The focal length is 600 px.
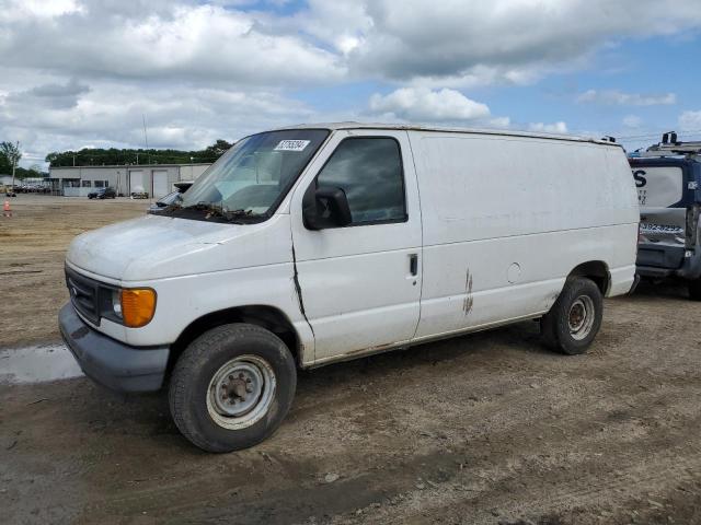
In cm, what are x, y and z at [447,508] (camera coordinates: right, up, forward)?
(53, -135, 328)

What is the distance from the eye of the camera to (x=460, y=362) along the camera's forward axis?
5.75m

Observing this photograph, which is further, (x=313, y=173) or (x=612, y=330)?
(x=612, y=330)

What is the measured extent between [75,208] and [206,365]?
43.3 m

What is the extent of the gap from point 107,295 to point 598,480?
3.16m

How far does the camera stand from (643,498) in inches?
133

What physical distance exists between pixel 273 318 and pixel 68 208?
4295cm

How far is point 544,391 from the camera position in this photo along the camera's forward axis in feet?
16.5

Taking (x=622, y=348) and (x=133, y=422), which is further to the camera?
(x=622, y=348)

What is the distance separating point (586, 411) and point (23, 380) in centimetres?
468

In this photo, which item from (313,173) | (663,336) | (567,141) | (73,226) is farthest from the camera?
(73,226)

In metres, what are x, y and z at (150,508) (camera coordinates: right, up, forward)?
(-1.09, -1.34, 3.26)

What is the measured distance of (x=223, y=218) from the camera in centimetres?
402

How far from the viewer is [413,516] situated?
10.5 ft

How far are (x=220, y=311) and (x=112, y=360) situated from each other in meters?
0.69

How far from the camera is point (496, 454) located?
3.89 metres

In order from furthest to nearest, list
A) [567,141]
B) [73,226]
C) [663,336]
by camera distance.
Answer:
1. [73,226]
2. [663,336]
3. [567,141]

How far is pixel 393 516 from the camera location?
10.5ft

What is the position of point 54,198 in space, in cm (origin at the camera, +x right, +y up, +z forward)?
(-3824, 827, 7719)

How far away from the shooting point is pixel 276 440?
408 cm

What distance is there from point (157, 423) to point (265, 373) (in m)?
1.00

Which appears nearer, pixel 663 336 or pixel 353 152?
pixel 353 152

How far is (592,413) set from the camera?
4566 millimetres
